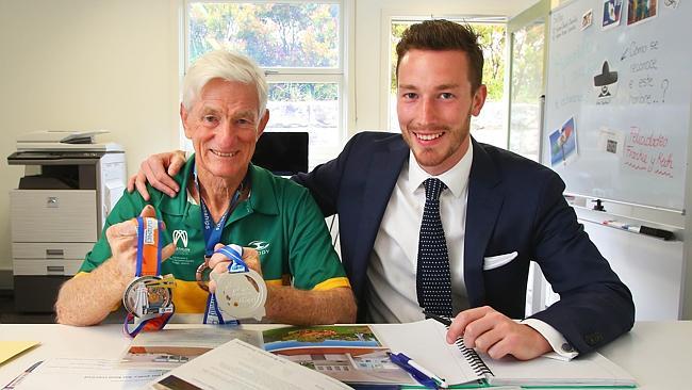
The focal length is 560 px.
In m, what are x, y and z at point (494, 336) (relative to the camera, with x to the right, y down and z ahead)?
(0.28, 0.26, 1.04)

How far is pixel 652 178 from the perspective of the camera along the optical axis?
2.14 metres

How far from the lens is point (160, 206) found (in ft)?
4.72

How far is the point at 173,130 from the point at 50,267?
131 centimetres

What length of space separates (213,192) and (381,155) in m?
0.50

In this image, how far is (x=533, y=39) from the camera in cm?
342

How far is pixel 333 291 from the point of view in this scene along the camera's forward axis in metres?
1.35

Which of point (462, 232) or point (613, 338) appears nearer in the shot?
point (613, 338)

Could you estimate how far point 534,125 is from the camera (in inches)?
133

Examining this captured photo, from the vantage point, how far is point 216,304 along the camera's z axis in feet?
3.69

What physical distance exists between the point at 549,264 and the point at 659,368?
1.50 ft

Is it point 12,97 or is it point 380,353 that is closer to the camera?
point 380,353

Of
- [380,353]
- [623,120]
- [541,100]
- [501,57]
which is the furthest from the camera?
[501,57]

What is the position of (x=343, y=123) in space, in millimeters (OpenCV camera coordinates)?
(-22, -586, 4559)

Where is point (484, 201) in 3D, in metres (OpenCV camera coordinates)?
(0.37, 0.02, 1.47)

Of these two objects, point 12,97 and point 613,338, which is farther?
point 12,97

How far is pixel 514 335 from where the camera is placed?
1.04 meters

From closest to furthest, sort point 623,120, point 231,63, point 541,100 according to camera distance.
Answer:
point 231,63, point 623,120, point 541,100

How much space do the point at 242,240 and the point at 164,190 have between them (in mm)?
237

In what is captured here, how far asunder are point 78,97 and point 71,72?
189 mm

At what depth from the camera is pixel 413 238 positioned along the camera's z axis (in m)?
1.53

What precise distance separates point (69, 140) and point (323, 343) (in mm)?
3352

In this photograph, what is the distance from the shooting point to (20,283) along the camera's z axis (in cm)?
381
